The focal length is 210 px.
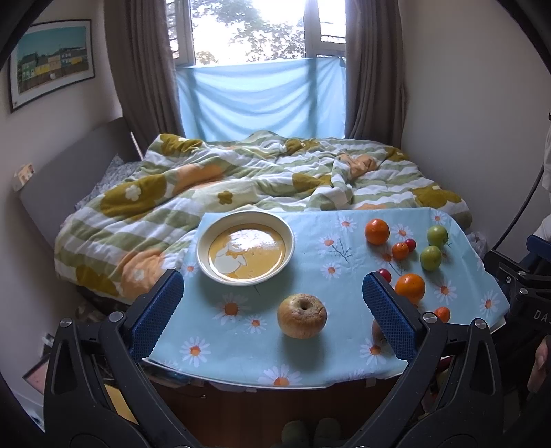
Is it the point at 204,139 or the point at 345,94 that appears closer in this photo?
the point at 345,94

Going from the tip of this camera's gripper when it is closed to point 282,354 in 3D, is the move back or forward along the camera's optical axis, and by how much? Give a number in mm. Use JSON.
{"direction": "forward", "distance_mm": 135}

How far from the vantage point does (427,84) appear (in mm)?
876

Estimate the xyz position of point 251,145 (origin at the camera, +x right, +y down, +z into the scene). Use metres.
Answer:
(-0.144, -0.414, 1.301)

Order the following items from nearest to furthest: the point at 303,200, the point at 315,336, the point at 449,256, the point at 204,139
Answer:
the point at 315,336, the point at 449,256, the point at 303,200, the point at 204,139

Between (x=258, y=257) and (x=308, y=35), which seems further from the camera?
(x=308, y=35)

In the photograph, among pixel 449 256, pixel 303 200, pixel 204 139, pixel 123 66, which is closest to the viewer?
pixel 449 256

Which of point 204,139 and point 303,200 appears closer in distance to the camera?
point 303,200

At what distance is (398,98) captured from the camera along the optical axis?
3.910 ft

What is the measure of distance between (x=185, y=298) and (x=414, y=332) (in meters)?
0.38

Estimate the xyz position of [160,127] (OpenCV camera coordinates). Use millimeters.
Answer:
(-840, -619, 1326)

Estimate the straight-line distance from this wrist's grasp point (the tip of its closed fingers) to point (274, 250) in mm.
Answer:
299

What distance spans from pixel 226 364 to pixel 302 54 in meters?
1.77

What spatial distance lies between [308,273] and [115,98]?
6.051ft

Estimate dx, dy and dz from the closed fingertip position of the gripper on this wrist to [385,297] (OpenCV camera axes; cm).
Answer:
(5.3, 0.6, -4.7)

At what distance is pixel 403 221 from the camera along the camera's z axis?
0.47 m

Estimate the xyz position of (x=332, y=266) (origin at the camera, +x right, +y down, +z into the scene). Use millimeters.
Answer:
(113, 109, 393)

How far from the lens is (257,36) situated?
117.5cm

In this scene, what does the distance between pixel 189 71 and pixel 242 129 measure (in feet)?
2.15

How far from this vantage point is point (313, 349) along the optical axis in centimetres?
26.8

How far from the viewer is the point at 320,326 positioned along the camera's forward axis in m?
0.26

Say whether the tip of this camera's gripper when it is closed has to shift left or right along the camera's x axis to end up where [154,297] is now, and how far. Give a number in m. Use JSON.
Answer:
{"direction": "left", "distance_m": 0.055}

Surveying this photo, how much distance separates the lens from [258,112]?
4.987 feet

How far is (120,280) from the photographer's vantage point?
61.3 cm

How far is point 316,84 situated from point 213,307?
161.2 centimetres

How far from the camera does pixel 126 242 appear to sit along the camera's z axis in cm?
67.5

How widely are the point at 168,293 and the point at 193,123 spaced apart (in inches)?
67.89
